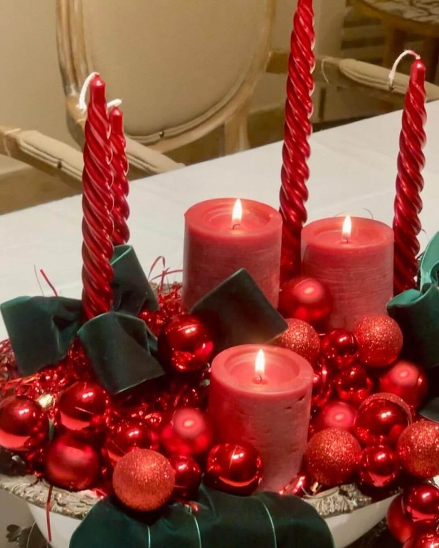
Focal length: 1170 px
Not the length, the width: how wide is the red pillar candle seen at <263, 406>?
roughly 75 mm
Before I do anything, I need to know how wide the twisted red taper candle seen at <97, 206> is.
roughly 22 mm
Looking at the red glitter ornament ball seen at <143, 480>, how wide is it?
roughly 42 mm
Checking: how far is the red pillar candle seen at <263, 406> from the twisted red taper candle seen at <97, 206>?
roughly 188 mm
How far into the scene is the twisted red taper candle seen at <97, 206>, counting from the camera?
roughly 852 mm
